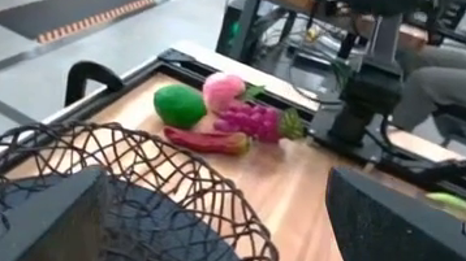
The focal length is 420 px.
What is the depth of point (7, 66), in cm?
236.9
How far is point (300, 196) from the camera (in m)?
0.61
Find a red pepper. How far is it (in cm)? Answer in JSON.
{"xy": [220, 143], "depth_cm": 64.9}
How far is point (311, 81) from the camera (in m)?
2.57
